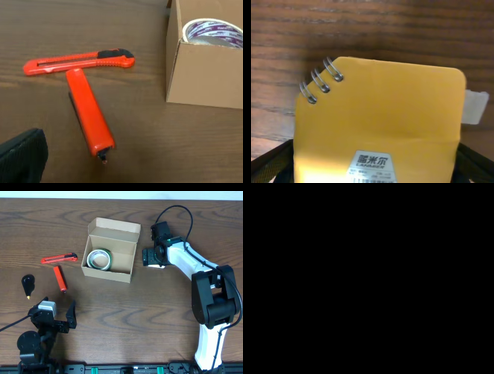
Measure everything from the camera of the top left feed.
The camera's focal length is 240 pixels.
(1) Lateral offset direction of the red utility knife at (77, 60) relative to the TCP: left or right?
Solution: left
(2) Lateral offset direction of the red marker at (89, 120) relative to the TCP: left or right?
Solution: left
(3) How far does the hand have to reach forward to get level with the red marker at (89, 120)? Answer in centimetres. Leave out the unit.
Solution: 11.3
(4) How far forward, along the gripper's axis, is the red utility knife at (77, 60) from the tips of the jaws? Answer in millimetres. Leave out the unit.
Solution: 233
